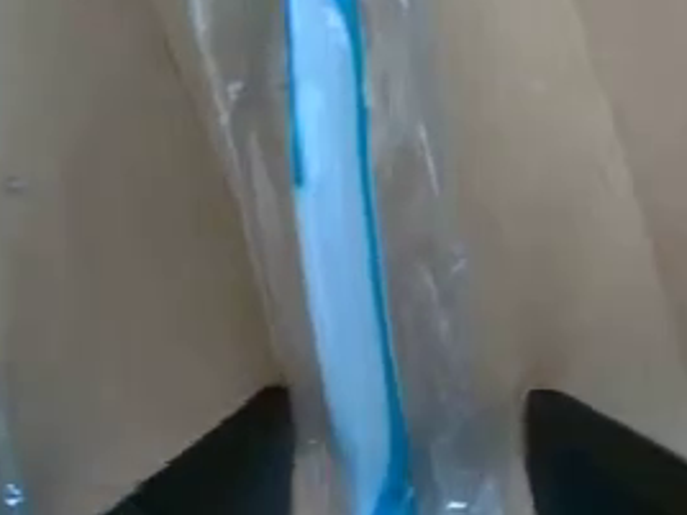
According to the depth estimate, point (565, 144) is 10cm from the camera.
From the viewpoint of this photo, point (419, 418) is 11cm away.
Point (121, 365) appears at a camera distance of 11cm.
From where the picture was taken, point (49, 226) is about 10cm away.
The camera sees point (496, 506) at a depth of 11cm.
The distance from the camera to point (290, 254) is 10cm.
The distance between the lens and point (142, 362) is 11cm.
